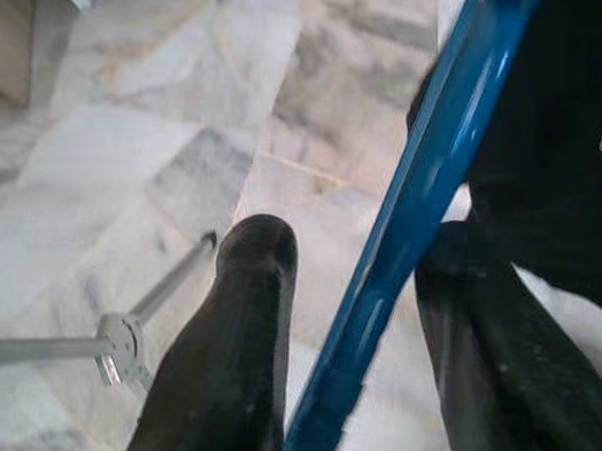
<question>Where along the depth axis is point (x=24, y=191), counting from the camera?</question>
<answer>102.0 cm from the camera.</answer>
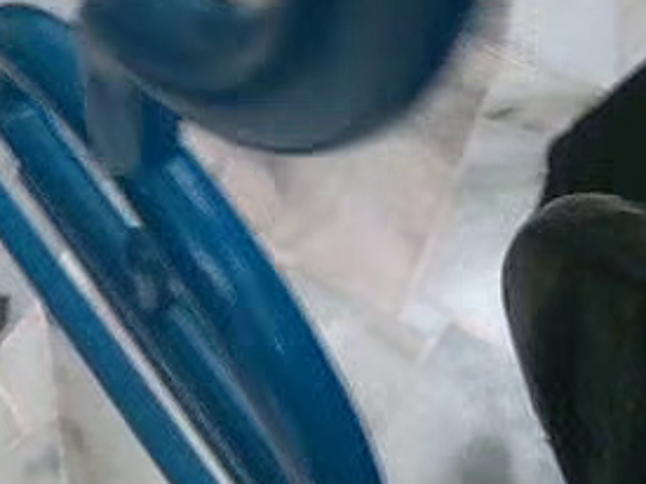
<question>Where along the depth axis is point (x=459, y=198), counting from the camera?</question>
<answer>95.3 cm from the camera.</answer>
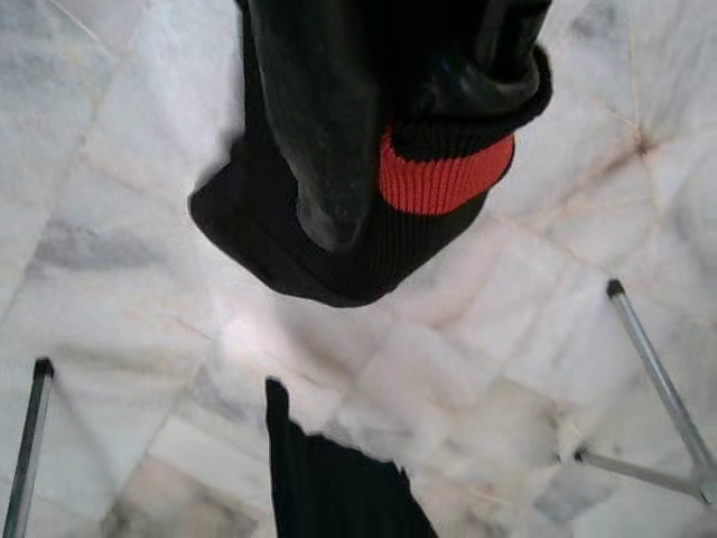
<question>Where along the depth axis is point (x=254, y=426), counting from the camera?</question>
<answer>90.9 cm from the camera.</answer>
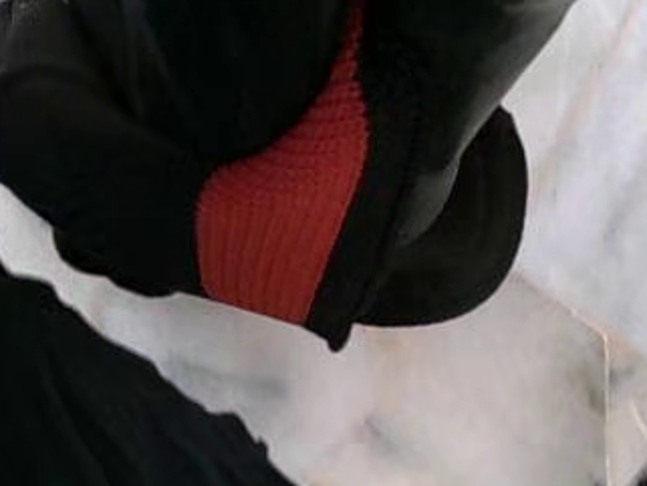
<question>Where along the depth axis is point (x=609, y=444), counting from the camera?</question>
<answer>86.9 cm from the camera.</answer>
